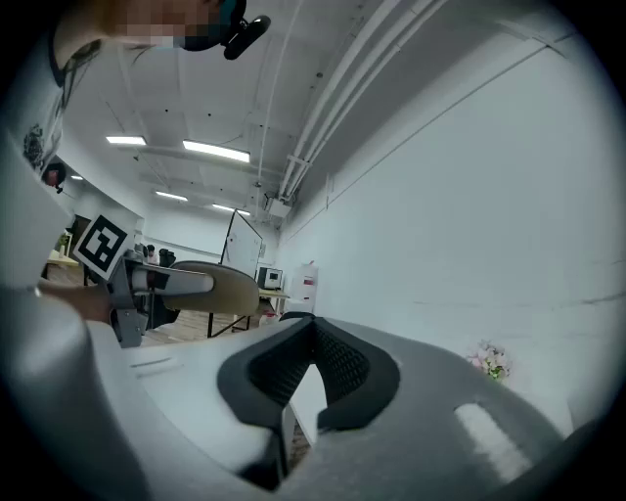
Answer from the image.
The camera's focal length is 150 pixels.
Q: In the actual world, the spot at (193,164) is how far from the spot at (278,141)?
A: Around 2.19 m.
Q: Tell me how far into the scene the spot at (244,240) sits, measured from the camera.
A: Around 1.68 m.
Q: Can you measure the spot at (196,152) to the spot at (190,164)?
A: Around 0.51 m.
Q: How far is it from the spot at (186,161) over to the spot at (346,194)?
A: Around 3.71 m.
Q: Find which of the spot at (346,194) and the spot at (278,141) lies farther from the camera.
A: The spot at (278,141).
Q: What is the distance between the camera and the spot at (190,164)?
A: Around 2.61 m.
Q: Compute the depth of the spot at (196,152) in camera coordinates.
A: Around 2.31 m.
